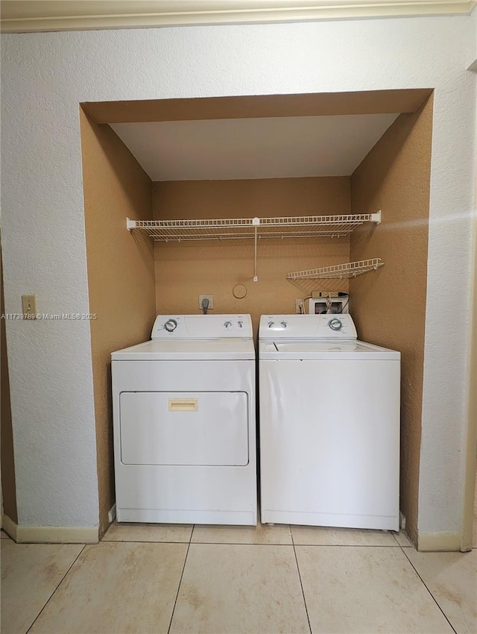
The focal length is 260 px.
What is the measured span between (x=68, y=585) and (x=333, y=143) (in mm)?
2506

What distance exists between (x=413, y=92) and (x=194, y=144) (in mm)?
1096

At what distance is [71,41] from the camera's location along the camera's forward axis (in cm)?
110

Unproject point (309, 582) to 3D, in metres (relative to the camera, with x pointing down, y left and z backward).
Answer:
(1.05, -0.28, -1.03)

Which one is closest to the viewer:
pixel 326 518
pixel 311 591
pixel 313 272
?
pixel 311 591

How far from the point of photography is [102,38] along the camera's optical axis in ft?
3.58

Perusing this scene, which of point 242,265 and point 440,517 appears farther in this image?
point 242,265

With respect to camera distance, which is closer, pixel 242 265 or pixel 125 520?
pixel 125 520

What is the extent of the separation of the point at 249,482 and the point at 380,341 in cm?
104

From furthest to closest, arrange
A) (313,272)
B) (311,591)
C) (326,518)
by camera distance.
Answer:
(313,272)
(326,518)
(311,591)

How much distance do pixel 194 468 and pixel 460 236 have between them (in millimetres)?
1584

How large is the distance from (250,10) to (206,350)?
141 centimetres

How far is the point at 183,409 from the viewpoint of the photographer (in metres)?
1.25

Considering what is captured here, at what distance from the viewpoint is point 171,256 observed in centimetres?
202

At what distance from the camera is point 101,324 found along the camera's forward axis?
1271 millimetres

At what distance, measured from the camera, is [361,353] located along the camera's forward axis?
1.21 m

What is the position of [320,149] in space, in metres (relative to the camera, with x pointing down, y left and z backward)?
(-1.05, -0.51, -1.62)

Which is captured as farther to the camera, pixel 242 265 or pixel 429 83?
pixel 242 265

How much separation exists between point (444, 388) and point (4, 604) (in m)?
1.94

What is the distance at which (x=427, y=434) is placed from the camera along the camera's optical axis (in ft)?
3.79

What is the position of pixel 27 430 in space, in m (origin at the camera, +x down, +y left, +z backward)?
(0.53, 0.99, -1.22)

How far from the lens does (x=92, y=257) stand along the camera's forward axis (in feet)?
3.95

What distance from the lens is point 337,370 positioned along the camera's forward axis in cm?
121
